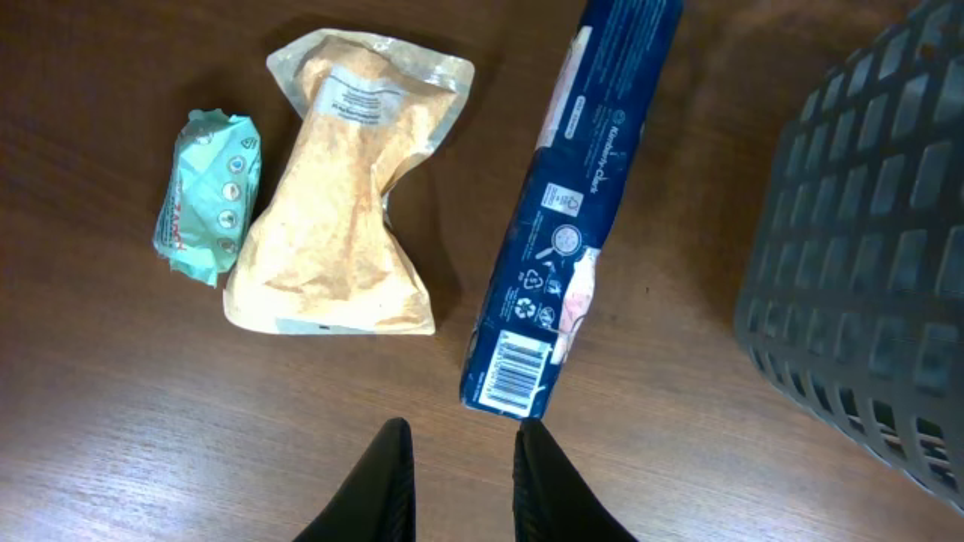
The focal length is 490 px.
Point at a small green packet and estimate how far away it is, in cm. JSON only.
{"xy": [211, 196], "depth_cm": 32.0}
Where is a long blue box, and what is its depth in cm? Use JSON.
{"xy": [565, 226], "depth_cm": 28.2}
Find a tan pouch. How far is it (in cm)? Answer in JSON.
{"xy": [339, 196], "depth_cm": 33.0}
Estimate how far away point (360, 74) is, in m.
0.331
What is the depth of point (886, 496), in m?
0.358
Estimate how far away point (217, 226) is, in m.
0.323
